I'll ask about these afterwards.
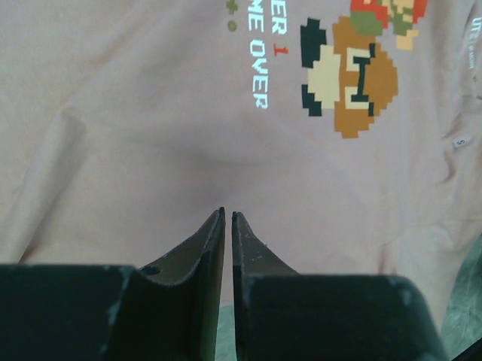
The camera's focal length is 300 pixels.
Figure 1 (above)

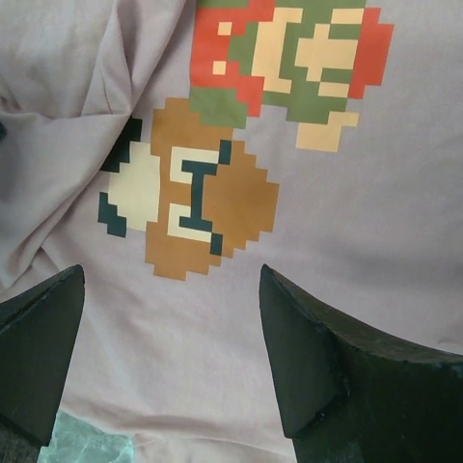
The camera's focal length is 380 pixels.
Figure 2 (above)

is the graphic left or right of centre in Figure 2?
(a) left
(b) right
b
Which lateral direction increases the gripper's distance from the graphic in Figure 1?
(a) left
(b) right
a
